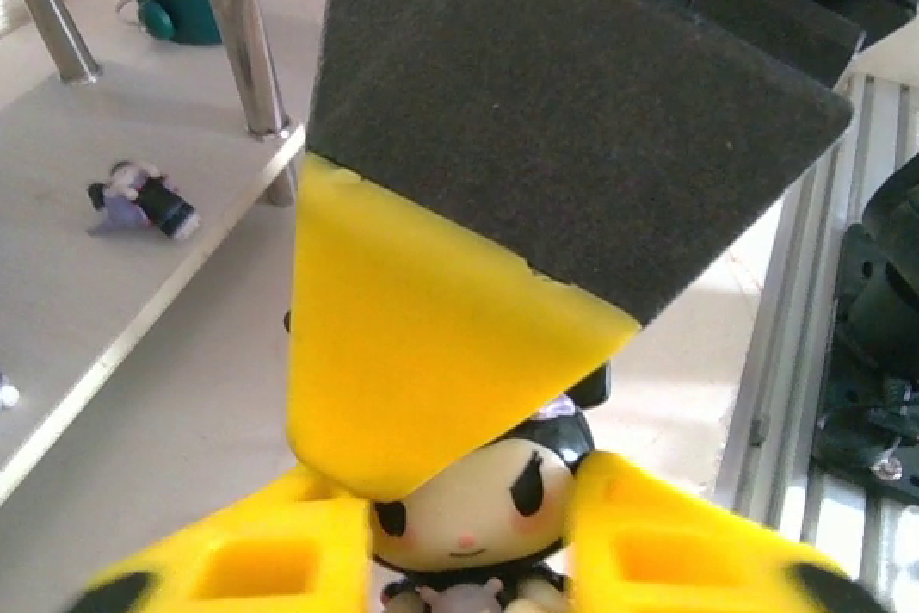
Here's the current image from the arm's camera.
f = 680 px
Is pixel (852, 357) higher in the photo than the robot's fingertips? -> Yes.
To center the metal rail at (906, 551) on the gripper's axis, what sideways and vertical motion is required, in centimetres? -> 22.5 right / 21.9 down
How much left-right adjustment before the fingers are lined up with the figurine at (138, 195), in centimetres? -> 18.0 left
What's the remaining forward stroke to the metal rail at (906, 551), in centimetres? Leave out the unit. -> 17.4
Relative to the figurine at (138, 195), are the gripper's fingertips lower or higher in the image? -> Lower.
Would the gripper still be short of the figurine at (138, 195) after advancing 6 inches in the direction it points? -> Yes.
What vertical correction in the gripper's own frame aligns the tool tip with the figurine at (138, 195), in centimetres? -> 6.2 down
